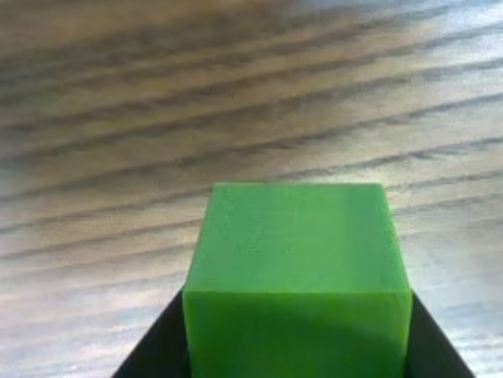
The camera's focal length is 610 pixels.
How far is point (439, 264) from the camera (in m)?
0.15
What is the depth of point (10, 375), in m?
0.16
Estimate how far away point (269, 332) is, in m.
0.07
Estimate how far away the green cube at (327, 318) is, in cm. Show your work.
Actual size ≈ 2.6 cm
Opposite edges: (185, 318), (409, 318)
Size in the image = 409 - 185 = 224 px
Distance = focal length * actual size / size in the image = 610 * 2.6 / 224 = 7.1 cm
